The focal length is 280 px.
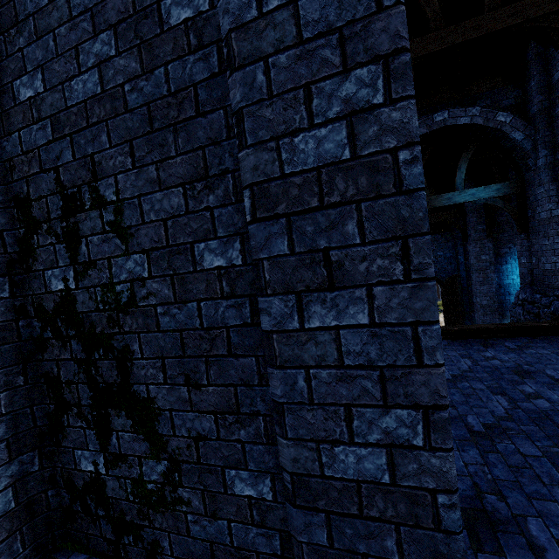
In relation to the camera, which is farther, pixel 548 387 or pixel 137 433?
pixel 548 387

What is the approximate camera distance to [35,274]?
94.0 inches

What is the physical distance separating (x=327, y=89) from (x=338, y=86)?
2.0 inches

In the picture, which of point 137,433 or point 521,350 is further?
point 521,350

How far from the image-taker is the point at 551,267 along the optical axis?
26.0 ft

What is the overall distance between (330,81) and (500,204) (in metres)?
10.6

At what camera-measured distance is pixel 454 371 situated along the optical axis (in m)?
4.93

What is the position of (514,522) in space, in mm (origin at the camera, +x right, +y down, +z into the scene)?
(1839, 1907, 2191)

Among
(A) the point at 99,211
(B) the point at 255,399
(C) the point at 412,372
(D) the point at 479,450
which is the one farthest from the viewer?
(D) the point at 479,450

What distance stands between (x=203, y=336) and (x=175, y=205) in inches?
35.5

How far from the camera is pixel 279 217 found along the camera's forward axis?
1354 millimetres

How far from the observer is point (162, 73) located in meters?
1.83

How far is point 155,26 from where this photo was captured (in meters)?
1.82

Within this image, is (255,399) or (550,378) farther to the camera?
(550,378)

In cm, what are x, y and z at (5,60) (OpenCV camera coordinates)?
(-224, -179, 229)

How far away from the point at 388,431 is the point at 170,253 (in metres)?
1.65

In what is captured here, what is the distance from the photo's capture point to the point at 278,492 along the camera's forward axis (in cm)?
181

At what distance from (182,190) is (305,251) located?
3.41 feet

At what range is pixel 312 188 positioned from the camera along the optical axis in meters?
1.29

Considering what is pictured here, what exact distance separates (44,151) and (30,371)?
6.18ft

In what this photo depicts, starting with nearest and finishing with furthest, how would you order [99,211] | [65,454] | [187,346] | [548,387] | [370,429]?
[370,429]
[187,346]
[99,211]
[65,454]
[548,387]

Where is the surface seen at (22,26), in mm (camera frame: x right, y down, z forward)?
(-2024, -1990, 2199)

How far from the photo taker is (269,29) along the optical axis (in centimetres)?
130
